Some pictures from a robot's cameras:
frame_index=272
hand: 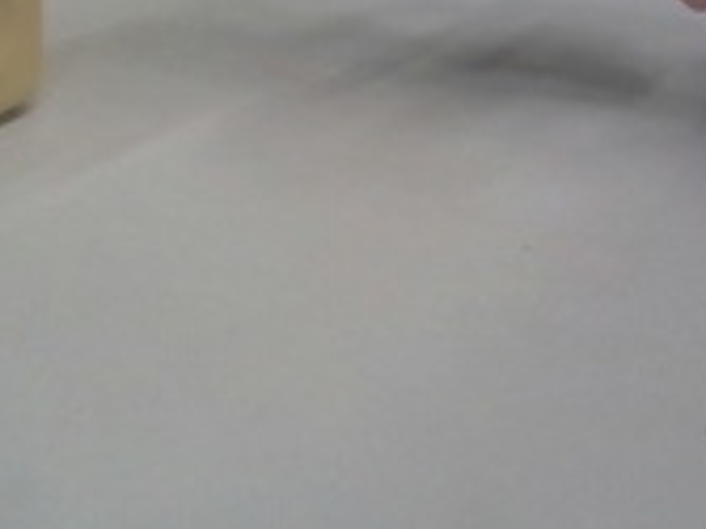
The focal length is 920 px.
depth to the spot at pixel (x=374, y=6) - 20.3 in
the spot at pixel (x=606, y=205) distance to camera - 14.1 in
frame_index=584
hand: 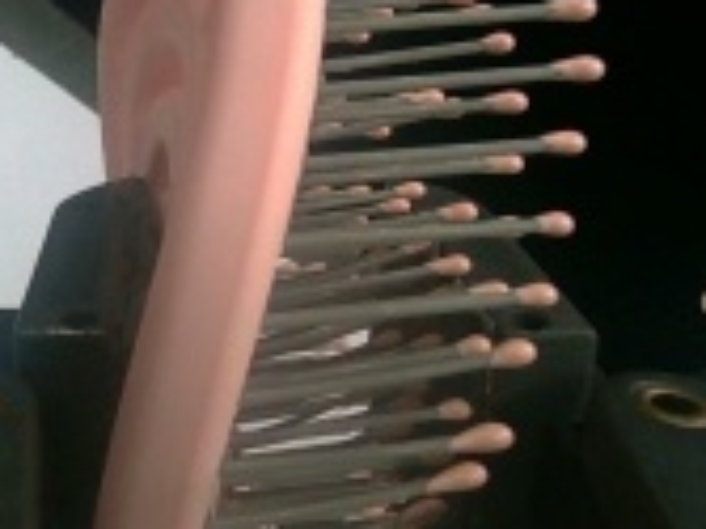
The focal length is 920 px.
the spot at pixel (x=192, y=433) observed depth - 2.5 in
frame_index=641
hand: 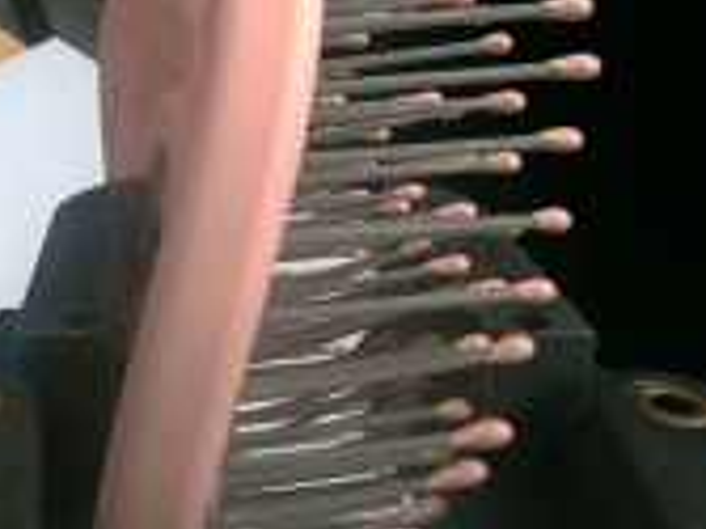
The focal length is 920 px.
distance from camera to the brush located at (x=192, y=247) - 2.5 in
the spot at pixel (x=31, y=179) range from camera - 18.2 in
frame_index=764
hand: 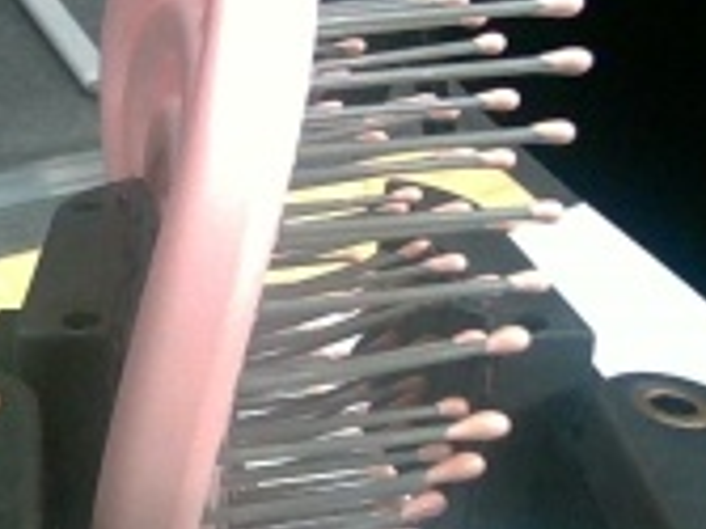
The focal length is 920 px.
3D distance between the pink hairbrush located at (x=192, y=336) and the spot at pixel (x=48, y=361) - 0.8 in
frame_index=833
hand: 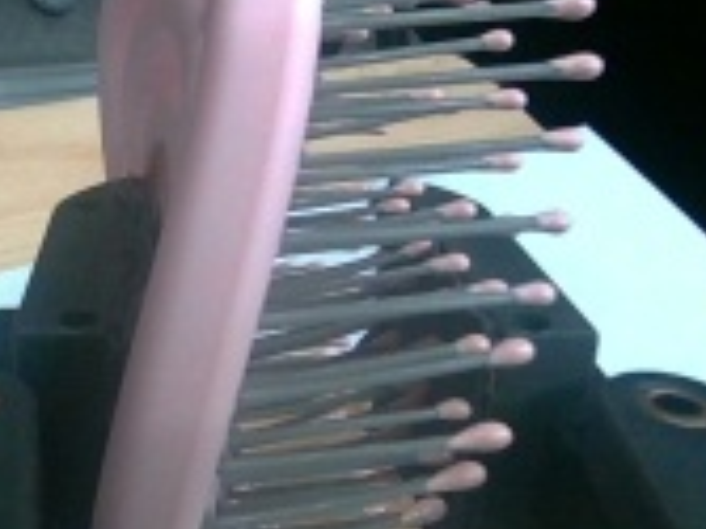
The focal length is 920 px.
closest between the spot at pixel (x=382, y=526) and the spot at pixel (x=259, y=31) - the spot at pixel (x=259, y=31)
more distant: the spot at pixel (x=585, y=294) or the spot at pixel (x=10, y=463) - the spot at pixel (x=585, y=294)
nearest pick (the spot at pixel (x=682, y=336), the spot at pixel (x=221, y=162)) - the spot at pixel (x=221, y=162)
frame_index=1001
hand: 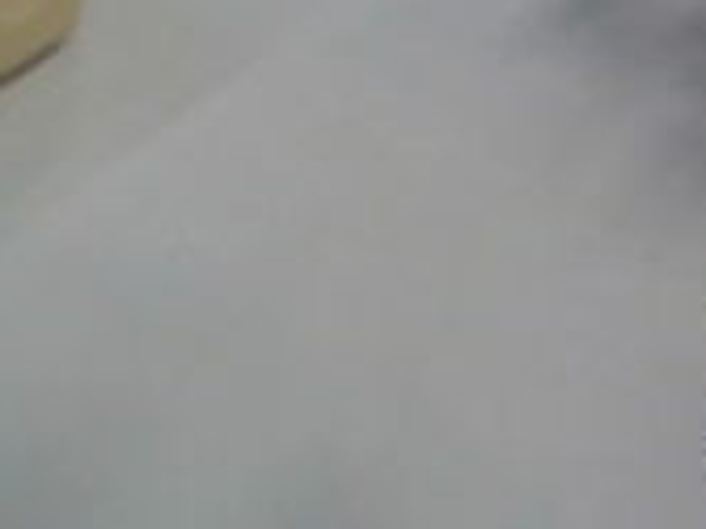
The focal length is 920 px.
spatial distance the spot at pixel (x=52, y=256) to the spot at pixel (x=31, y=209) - 0.7 in
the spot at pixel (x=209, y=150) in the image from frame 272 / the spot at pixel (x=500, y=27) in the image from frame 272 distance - 9.0 in
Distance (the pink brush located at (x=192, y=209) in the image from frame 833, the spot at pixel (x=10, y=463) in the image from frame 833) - 0.9 in
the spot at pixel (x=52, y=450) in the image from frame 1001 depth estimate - 7.6 in
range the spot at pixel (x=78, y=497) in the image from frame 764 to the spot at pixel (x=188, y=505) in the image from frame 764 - 0.7 in
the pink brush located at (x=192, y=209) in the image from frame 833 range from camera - 2.5 in
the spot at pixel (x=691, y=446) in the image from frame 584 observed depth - 2.9 in
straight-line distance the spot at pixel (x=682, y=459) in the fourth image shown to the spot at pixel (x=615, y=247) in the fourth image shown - 20.7 in
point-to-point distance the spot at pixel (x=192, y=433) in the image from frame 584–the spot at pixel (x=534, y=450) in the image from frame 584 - 1.3 in
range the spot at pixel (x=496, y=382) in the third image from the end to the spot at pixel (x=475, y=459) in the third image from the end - 0.3 in
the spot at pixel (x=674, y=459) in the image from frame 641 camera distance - 2.8 in
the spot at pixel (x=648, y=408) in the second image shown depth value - 3.1 in
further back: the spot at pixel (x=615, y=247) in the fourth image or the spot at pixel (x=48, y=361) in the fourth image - the spot at pixel (x=615, y=247) in the fourth image
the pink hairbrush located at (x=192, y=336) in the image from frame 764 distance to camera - 2.5 in
